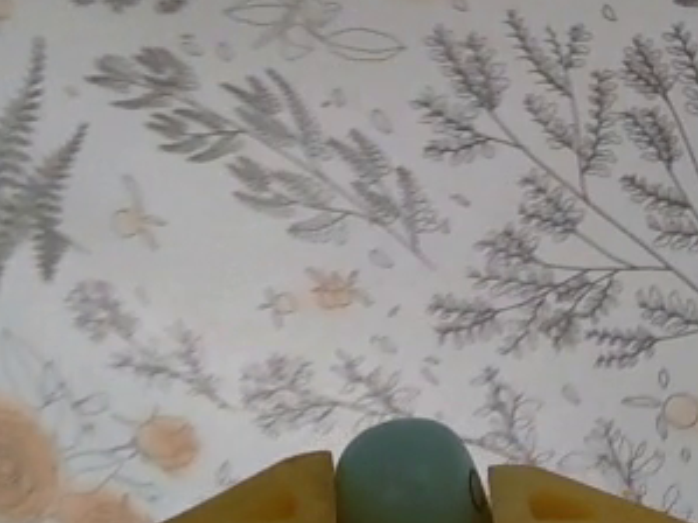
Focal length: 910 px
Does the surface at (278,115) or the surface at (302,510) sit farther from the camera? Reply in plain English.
Probably the surface at (278,115).

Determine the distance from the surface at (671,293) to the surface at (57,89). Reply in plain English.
Estimated: 179mm.

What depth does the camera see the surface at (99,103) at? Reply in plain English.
About 262mm from the camera.

